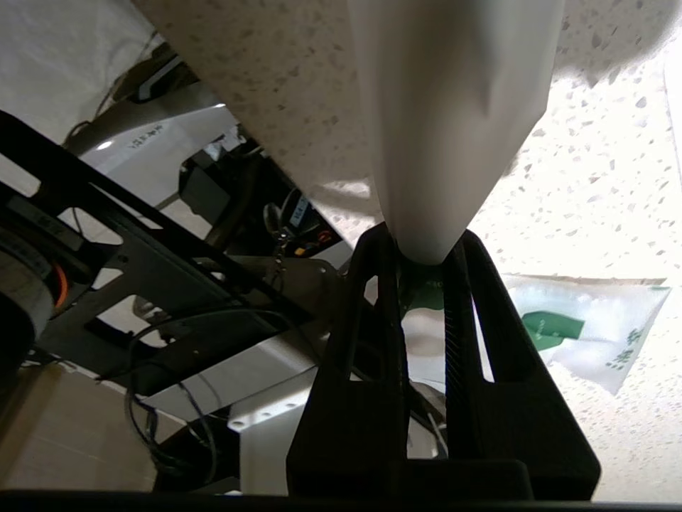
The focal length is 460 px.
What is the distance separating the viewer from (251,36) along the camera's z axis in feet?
0.46

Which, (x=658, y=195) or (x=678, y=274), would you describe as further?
(x=678, y=274)

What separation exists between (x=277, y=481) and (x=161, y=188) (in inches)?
29.51

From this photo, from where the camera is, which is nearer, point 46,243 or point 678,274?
point 678,274

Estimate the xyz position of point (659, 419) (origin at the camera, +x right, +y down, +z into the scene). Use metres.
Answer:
(0.222, 0.114, 0.304)

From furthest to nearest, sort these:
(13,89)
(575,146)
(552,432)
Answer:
(13,89) > (575,146) > (552,432)

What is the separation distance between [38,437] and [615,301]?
6.338 ft

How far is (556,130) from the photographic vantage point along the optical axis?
158 mm

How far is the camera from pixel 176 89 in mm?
834

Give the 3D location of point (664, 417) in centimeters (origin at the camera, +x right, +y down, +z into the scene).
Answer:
(22.3, 11.1, 30.1)

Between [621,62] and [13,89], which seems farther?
[13,89]

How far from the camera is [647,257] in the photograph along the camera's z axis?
0.20 m

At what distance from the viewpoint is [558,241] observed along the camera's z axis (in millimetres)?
194

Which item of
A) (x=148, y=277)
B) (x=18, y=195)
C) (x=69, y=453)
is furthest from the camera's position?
(x=69, y=453)

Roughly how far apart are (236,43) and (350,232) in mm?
81

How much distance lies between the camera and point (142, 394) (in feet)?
1.32

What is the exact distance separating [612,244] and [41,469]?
1.93 meters

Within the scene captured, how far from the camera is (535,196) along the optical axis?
17.8 cm

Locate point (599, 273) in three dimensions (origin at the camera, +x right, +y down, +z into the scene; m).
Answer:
(0.120, 0.008, 0.207)

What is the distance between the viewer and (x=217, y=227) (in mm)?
931

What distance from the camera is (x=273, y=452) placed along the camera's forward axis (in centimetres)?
42.1

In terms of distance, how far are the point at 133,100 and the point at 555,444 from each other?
93.6 cm

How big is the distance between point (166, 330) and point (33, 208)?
0.12m
